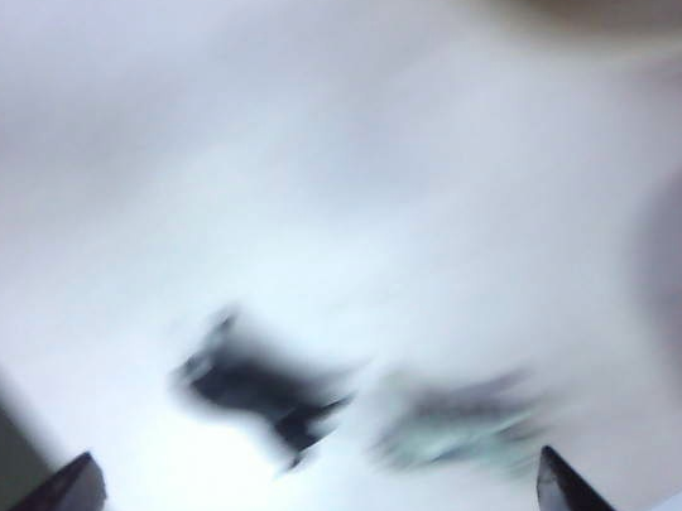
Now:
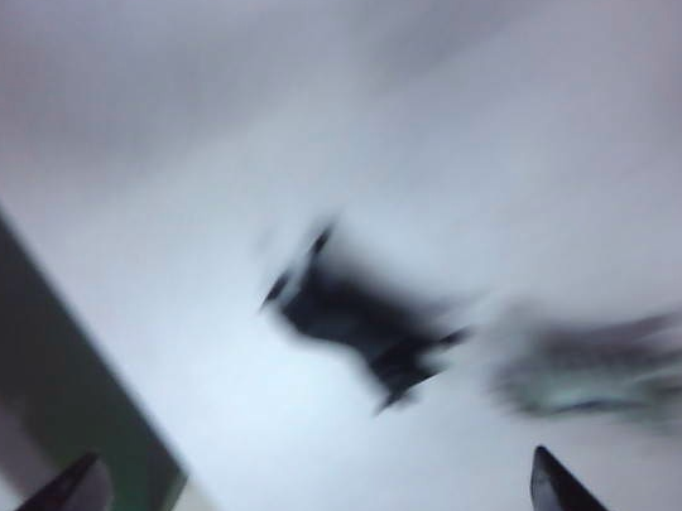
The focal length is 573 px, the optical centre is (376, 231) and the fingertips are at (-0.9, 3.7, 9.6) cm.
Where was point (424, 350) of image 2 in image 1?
[315, 416]
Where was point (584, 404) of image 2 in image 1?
[448, 455]
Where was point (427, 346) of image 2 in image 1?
[318, 412]
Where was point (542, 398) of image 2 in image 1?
[414, 451]
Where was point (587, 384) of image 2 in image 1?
[451, 437]
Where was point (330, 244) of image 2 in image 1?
[236, 325]
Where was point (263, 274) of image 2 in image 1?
[175, 356]
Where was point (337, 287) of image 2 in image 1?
[242, 363]
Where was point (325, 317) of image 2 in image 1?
[232, 389]
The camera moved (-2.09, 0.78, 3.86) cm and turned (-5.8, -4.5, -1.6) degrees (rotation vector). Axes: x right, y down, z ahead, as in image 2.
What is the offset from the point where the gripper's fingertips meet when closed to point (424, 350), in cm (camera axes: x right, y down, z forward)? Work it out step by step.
Same point in image 1: (315, 416)
Lens distortion: small
With the camera's turn undone = (315, 416) rotated by (5.8, 4.5, 1.6) degrees = (357, 352)
Parallax in x = 357 − 424 = -67 px
Pixels from centre = 357 − 376 = -19 px
Depth = (focal length × move right − pixels from centre × move ahead) / parallax = (573 × (-2.09) − (-19) × 3.86) / (-67) = (-1197.57 − (-73.34)) / (-67) = -1124.23 / (-67) = 16.8 cm
Right of the camera = (x − centre x) × depth / focal length = (424 − 376) × 16.8 / 573 = 1.4 cm
Down from the camera = (y − centre y) × depth / focal length = (350 − 231) × 16.8 / 573 = 3.5 cm
Offset = (right, down, depth) − fingertips = (1.4, 3.5, 16.8) − (-0.9, 3.7, 9.6) = (2.3, -0.2, 7.2) cm
Between the fingers? no
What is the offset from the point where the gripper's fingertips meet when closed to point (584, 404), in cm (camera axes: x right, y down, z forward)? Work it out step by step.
Same point in image 1: (448, 455)
Lens distortion: small
With the camera's turn undone = (448, 455) rotated by (5.8, 4.5, 1.6) degrees = (486, 395)
Parallax in x = 486 − 584 = -98 px
Pixels from centre = 486 − 376 = 110 px
Depth = (focal length × move right − pixels from centre × move ahead) / parallax = (573 × (-2.09) − 110 × 3.86) / (-98) = (-1197.57 − 424.6) / (-98) = -1622.17 / (-98) = 16.6 cm
Right of the camera = (x − centre x) × depth / focal length = (584 − 376) × 16.6 / 573 = 6.0 cm
Down from the camera = (y − centre y) × depth / focal length = (404 − 231) × 16.6 / 573 = 5.0 cm
Offset = (right, down, depth) − fingertips = (6.0, 5.0, 16.6) − (-0.9, 3.7, 9.6) = (6.9, 1.3, 7.0) cm
Between the fingers? no
